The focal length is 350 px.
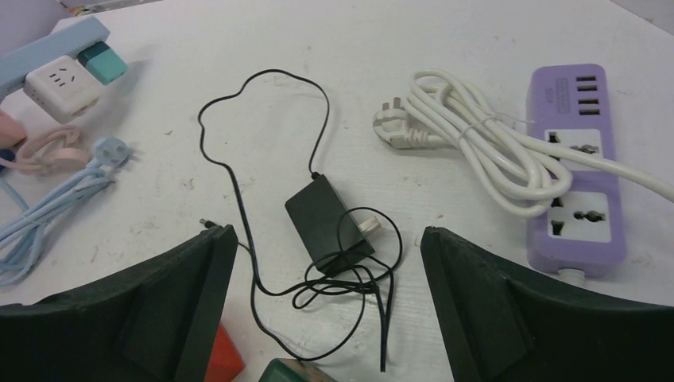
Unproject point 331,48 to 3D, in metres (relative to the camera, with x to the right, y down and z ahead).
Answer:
(-0.003, -0.168, 0.408)

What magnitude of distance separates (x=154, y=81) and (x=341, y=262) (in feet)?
1.358

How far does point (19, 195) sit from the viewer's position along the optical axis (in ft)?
1.547

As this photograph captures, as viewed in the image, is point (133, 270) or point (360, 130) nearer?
point (133, 270)

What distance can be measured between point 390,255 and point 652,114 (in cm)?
22.8

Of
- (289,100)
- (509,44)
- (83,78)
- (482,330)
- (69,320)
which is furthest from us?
(83,78)

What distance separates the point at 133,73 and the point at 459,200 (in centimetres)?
51.7

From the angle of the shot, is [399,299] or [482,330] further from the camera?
[399,299]

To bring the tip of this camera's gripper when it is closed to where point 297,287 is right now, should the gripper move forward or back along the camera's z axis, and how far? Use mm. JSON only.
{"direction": "forward", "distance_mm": 118}

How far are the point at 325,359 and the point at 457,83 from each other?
9.73 inches

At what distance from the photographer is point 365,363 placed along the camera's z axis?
248 mm

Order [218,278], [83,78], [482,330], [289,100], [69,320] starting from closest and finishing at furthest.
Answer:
[69,320] < [482,330] < [218,278] < [289,100] < [83,78]

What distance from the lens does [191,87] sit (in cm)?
46.3

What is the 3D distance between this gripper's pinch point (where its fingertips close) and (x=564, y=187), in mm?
145

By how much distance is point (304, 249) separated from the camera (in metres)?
0.304

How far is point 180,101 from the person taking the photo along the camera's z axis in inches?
18.00

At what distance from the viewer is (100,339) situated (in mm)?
65

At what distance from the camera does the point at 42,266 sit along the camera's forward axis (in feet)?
1.319

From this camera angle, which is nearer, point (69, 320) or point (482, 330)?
point (69, 320)

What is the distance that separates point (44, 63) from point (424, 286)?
1.665 feet

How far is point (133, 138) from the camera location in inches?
17.86

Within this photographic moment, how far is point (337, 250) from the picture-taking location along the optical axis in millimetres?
261

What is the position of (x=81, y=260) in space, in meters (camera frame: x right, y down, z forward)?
(-0.286, 0.079, 0.386)

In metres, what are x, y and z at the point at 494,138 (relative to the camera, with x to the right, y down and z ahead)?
(0.113, -0.036, 0.242)

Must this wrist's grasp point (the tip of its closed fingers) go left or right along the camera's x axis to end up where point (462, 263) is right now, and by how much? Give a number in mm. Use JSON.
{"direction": "right", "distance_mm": 42}

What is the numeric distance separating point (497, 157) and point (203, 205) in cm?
28.4

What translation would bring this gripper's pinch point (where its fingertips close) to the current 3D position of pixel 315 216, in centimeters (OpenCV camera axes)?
(-1.2, 0.2, 13.0)
